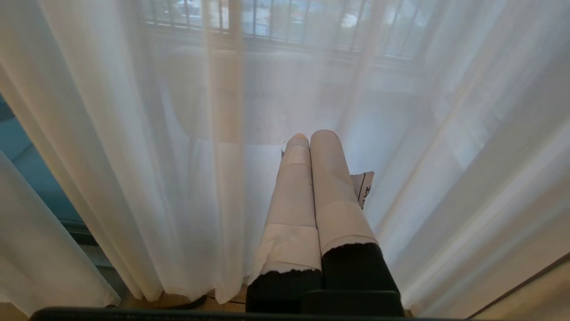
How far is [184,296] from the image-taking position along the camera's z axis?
1035mm

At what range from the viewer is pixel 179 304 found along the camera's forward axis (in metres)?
1.030
